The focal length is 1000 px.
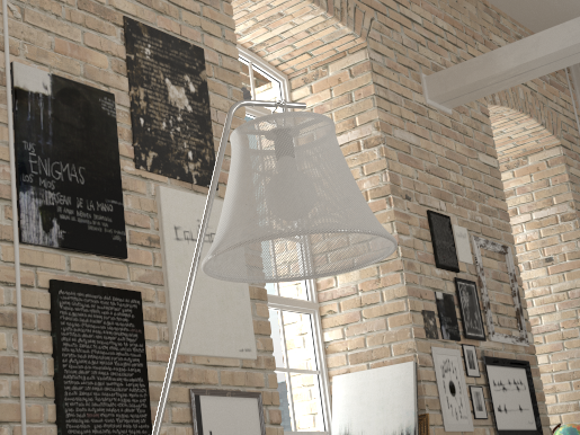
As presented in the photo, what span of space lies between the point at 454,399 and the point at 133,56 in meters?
3.07

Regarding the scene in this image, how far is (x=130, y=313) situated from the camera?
13.9 feet

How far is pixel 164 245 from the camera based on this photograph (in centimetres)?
453

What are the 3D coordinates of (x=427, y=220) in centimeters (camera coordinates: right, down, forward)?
(89, 2, 677)

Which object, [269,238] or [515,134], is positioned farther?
[515,134]

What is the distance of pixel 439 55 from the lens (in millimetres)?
7679

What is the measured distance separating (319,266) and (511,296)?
17.2 ft

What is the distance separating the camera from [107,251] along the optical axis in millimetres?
4220

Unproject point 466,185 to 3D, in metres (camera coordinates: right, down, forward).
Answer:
(1.25, -0.23, 7.41)

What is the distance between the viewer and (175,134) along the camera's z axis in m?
4.83

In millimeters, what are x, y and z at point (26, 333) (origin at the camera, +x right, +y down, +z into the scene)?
(-1014, 446, 3786)

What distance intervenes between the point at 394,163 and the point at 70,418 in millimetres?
3369

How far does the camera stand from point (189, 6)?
5.22 metres

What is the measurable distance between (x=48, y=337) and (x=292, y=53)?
138 inches

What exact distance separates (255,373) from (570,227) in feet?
16.5

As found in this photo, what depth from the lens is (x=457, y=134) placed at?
296 inches

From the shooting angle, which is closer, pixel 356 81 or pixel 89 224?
pixel 89 224

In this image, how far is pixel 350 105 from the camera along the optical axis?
266 inches

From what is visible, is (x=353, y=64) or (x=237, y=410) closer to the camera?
(x=237, y=410)

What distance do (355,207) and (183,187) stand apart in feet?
8.68

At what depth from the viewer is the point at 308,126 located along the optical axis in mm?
2299

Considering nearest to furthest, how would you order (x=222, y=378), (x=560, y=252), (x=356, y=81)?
(x=222, y=378) < (x=356, y=81) < (x=560, y=252)

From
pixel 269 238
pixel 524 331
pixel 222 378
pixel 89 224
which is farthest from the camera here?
pixel 524 331
